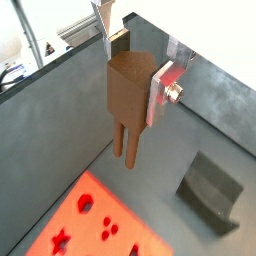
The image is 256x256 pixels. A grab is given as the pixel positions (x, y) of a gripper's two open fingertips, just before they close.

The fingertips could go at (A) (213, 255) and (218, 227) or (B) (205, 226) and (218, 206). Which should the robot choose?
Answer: B

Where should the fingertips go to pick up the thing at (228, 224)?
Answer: [[198, 221], [207, 199]]

